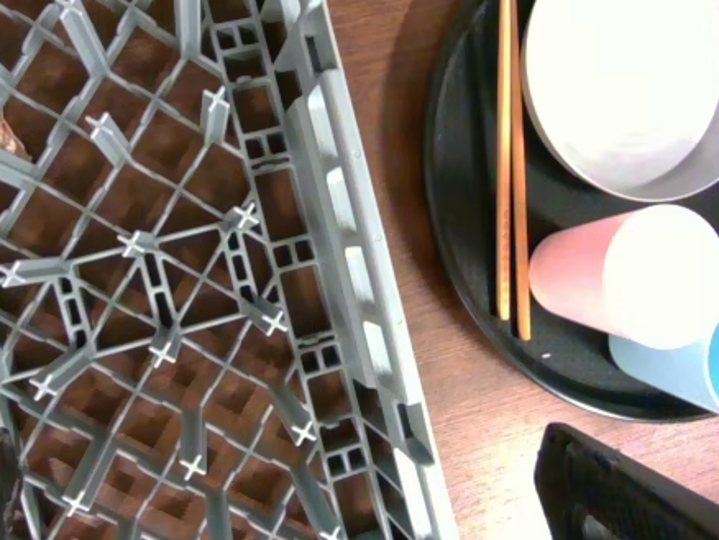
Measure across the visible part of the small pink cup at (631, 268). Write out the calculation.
Actual size ≈ 7.1 cm
Edge pixels: (610, 332), (653, 206)
Size in the image = √((653 − 610)² + (332 − 206)²) = 133 px
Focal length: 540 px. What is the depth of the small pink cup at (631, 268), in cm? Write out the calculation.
Distance = focal length × actual size ÷ size in the image = 540 × 7.1 ÷ 133 = 28.8 cm
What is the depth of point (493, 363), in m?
0.366
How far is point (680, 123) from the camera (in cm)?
37.9
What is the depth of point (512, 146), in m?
0.350
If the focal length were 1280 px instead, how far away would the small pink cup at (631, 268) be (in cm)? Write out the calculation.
Distance = focal length × actual size ÷ size in the image = 1280 × 7.1 ÷ 133 = 68.3 cm
